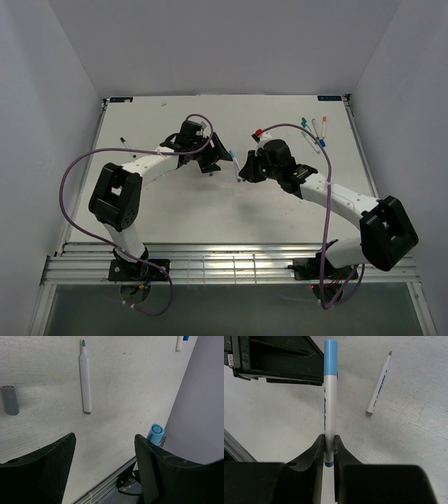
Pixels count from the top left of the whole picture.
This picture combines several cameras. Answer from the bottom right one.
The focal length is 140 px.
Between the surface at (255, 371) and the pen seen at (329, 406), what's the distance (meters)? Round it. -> 0.07
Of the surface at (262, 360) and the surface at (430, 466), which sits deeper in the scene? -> surface at (430, 466)
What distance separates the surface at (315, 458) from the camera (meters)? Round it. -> 0.08
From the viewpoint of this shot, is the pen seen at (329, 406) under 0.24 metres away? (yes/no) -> Yes
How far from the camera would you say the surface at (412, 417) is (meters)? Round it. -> 0.22
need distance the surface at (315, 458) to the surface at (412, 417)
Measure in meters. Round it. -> 0.19
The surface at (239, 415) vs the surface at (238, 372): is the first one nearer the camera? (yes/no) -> No
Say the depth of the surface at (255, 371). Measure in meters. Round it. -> 0.11
